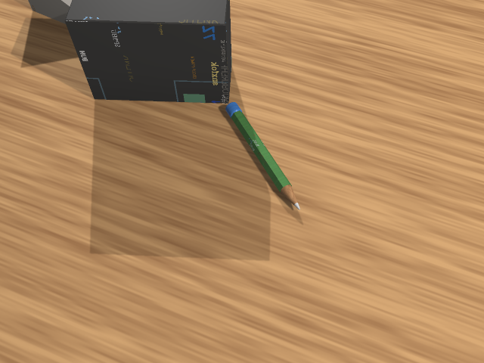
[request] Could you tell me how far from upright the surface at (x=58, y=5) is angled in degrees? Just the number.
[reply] 0
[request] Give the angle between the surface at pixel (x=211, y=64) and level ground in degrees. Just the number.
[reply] 90
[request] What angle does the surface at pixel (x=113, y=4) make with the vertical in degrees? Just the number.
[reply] 90
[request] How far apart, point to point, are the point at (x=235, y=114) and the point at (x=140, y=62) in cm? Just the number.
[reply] 7.9
